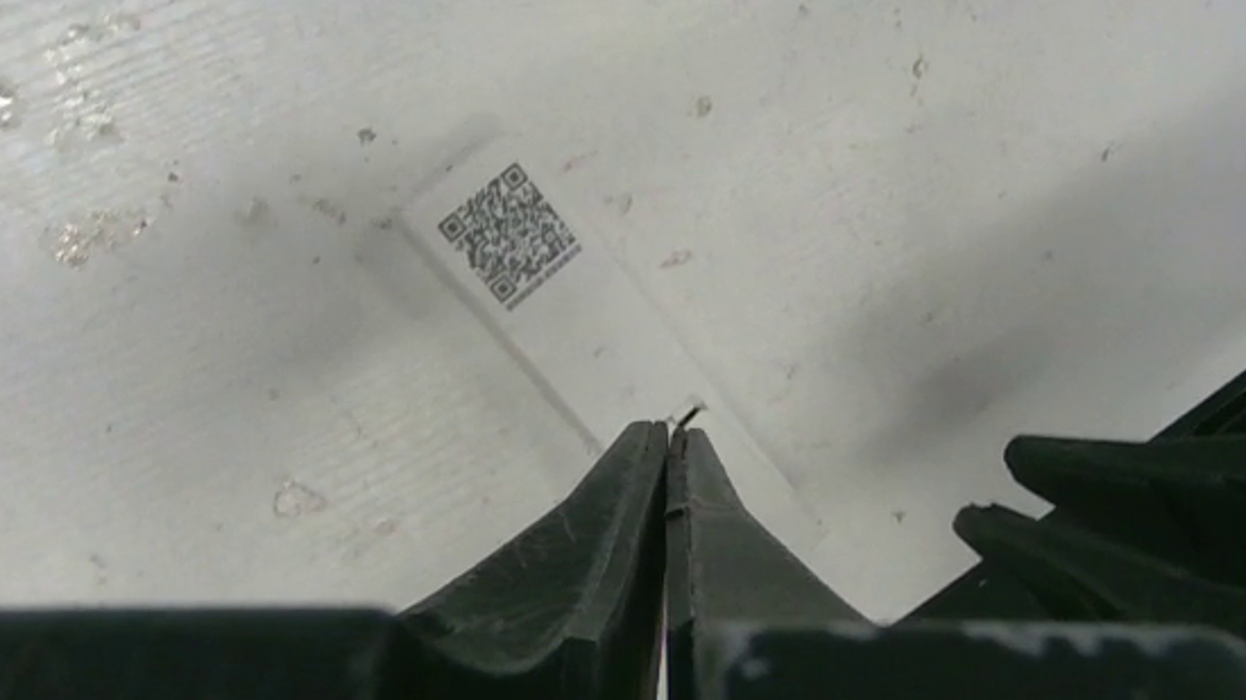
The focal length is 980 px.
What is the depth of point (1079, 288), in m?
0.361
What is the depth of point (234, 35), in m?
0.230
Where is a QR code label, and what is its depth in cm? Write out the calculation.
Location: (506, 229)
Endpoints: (474, 193), (547, 280)
Apparent span = √((547 − 474)² + (280 − 193)²) = 114 px
True span ≈ 2.8 cm
Distance = focal length × true span / apparent span = 980 × 2.8 / 114 = 24.1 cm
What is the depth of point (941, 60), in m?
0.318
